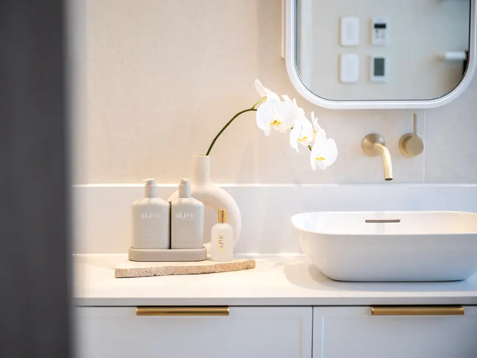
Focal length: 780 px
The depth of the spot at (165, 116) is 2.10m.
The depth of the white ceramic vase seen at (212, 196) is 1.98m.
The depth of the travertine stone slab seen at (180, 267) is 1.88m.
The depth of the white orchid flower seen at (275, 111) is 1.93m.
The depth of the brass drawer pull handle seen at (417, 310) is 1.72m.
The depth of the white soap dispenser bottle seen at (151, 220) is 1.92m.
